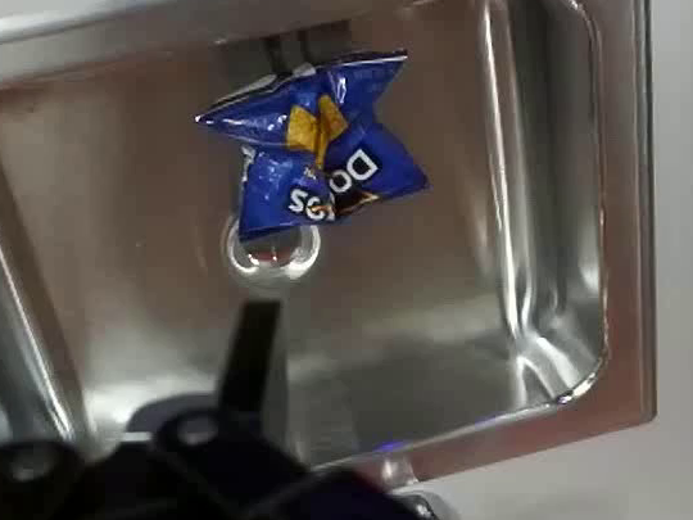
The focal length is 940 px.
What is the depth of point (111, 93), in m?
0.60
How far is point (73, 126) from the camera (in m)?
0.61
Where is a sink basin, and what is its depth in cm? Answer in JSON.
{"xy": [12, 180], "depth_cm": 61.2}
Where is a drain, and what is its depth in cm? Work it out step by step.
Position in the image: (268, 260)
Endpoints: (224, 251), (315, 260)
Apparent size = √((315 - 224)² + (260 - 251)²) = 91 px
Physical size ≈ 6.5 cm
Depth = focal length × physical size / apparent size = 940 × 6.5 / 91 = 67.1 cm
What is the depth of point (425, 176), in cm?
64.7
